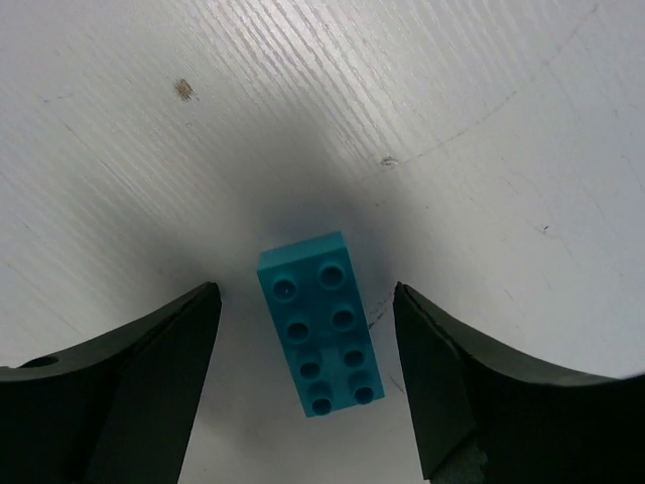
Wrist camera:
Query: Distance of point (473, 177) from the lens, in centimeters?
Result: 14.6 cm
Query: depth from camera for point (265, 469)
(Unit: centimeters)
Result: 18.1 cm
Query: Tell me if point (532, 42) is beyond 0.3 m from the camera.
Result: No
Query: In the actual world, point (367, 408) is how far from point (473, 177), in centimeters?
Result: 10.8 cm
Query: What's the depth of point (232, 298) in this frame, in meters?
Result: 0.154 m
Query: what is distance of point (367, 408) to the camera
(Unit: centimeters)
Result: 17.5 cm
